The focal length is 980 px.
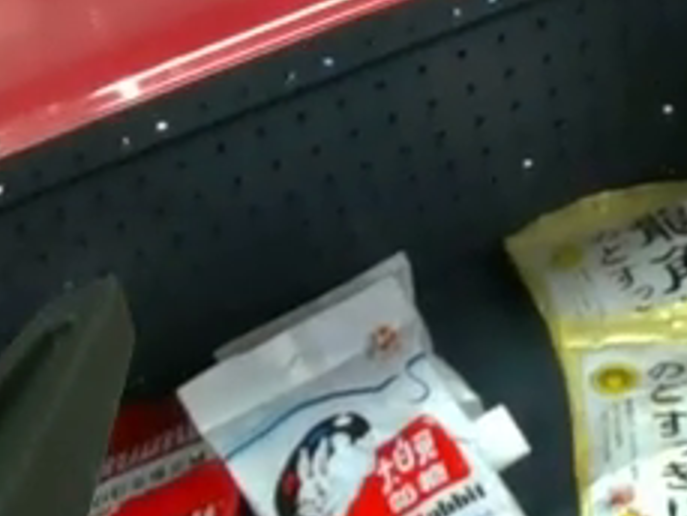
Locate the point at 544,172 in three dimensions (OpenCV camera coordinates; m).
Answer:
(0.129, -0.053, 0.632)

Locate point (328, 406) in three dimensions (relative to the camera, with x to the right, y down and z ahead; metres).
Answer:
(-0.008, 0.084, 0.547)

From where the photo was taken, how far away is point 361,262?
64.7 centimetres

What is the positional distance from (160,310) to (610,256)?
28.4 cm

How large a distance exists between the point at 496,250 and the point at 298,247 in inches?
5.19

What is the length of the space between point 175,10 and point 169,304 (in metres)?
0.471

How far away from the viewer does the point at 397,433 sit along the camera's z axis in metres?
0.524

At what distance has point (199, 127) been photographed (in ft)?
1.889

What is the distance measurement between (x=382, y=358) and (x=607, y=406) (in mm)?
129

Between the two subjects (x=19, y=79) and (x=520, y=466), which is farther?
(x=520, y=466)

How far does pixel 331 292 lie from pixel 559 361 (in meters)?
0.159

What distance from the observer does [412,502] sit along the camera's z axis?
50.1cm

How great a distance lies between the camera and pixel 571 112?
0.610 m

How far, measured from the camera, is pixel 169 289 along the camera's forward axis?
63.2cm

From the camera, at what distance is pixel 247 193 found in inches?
23.79

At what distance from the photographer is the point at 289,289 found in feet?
2.128

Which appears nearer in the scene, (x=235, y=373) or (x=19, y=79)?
(x=19, y=79)

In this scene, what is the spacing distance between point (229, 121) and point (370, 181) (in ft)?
0.307

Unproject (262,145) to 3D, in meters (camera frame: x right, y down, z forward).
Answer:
(-0.046, -0.063, 0.589)

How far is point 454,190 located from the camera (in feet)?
2.059
